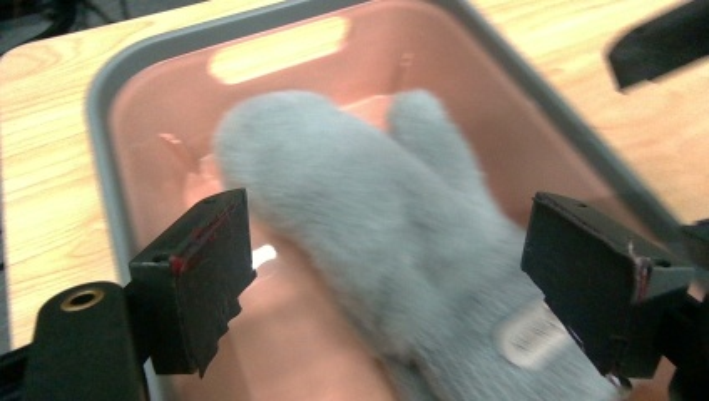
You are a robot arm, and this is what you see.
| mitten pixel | <377, 208> |
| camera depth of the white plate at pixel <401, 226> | Not visible |
